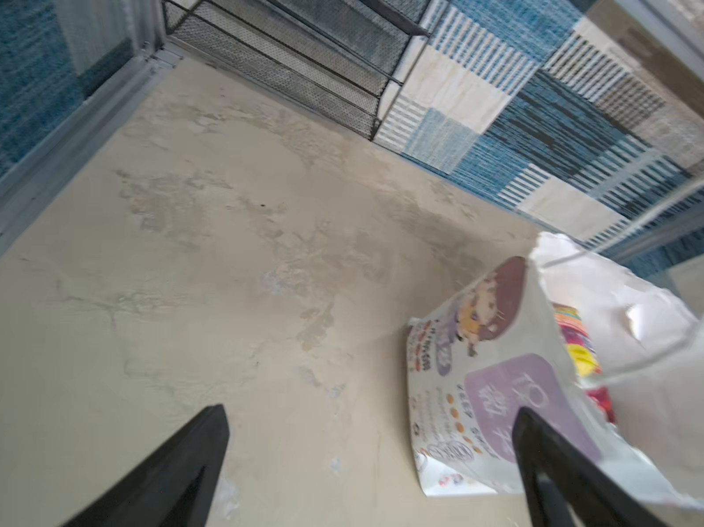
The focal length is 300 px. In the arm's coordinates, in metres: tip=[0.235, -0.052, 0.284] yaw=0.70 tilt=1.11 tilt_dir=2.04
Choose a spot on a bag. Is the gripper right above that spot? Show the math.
Bag: at (682, 452)
Where the gripper would land: (252, 456)
Offset right in the picture ≈ 0.335 m
Offset up in the picture ≈ -0.003 m
Picture right, in the arm's axes = (cos(yaw), sin(yaw)) = (cos(0.70), sin(0.70)) = (0.765, 0.644)
Picture up, in the arm's axes = (-sin(yaw), cos(yaw)) = (-0.644, 0.765)
Move = offset right * picture right + offset up * picture up = 0.335 * (0.765, 0.644) + (-0.003) * (-0.644, 0.765) = (0.258, 0.213) m
Goal = tip + move = (0.235, -0.052) + (0.258, 0.213) = (0.493, 0.161) m
Length of the move = sqrt(0.258^2 + 0.213^2) = 0.335 m
Lined up (within 0.02 m)? 0.335 >= 0.02, so no
